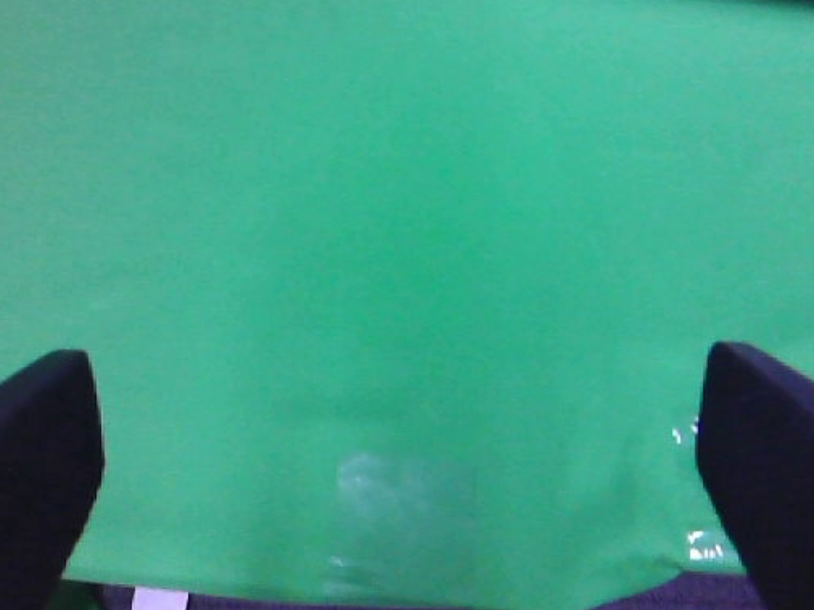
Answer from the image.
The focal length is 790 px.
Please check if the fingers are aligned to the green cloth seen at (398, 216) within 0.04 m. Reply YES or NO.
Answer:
NO
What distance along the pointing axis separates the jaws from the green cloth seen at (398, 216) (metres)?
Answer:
0.265
